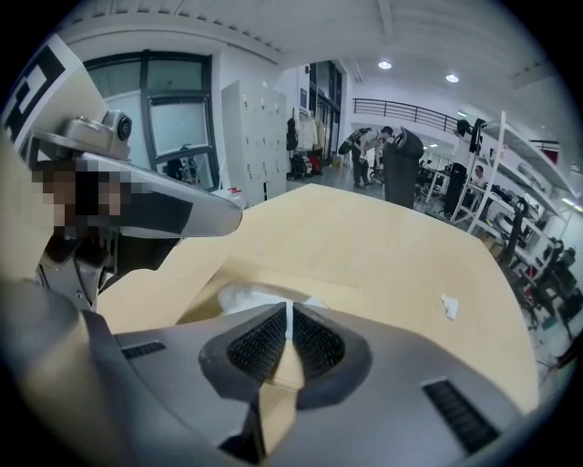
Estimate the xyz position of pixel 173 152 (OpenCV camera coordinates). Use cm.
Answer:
(-152.1, -109.4, 131.3)

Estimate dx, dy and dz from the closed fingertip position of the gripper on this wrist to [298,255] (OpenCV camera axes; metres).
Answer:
(0.023, -0.014, 0.175)

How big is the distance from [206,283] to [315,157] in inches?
143.84

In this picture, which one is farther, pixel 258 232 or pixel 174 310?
pixel 258 232

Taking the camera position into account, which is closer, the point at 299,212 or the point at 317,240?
the point at 317,240

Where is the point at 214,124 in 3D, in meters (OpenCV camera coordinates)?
(-1.068, -1.582, 1.486)

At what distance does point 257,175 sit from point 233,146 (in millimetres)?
494

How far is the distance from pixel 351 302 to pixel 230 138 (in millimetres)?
2060

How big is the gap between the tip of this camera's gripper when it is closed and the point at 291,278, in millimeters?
127

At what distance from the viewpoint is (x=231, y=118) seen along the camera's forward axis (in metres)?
1.29

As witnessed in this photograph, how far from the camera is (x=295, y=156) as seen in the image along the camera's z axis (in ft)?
8.75

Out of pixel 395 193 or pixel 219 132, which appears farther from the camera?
pixel 219 132

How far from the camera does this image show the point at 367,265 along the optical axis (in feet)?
0.84

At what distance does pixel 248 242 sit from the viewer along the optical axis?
0.32 meters

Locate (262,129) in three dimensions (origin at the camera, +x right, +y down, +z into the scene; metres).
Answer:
(-0.361, -1.399, 1.531)

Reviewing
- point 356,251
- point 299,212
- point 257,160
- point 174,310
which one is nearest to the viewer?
point 174,310

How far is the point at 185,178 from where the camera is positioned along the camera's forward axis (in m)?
1.67

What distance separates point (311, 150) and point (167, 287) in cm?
365.0

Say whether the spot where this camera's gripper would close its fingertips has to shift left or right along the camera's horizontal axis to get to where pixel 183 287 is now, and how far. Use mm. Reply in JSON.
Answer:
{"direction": "left", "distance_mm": 183}

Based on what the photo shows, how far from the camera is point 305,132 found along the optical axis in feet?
8.17

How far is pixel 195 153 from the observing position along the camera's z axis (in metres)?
1.55

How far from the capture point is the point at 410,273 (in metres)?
0.23

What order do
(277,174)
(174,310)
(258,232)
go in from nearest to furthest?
1. (174,310)
2. (258,232)
3. (277,174)

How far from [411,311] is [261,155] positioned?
2.05 metres

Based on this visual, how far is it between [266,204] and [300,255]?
0.944 feet

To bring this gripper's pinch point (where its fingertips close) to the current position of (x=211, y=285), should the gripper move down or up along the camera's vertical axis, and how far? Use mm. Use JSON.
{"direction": "down", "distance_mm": 30}

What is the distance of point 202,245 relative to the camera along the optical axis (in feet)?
0.97
